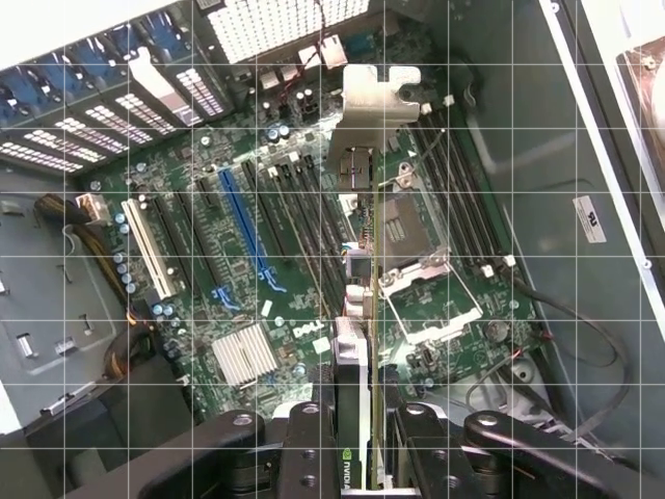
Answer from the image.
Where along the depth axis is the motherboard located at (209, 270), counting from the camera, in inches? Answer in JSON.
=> {"estimate_in": 13}
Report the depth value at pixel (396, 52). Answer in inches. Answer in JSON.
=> {"estimate_in": 14}
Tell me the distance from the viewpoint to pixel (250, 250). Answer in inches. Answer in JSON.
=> {"estimate_in": 13}
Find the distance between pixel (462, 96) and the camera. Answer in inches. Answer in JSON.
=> {"estimate_in": 13}
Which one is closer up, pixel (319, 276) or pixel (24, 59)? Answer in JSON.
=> {"estimate": "pixel (24, 59)"}
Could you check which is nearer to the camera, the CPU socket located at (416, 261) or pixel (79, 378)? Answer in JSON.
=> {"estimate": "pixel (79, 378)"}
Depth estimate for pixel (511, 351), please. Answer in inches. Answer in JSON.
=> {"estimate_in": 14}
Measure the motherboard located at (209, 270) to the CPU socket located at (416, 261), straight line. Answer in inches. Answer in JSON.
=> {"estimate_in": 7}
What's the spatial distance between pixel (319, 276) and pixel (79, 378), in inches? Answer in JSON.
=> {"estimate_in": 7}
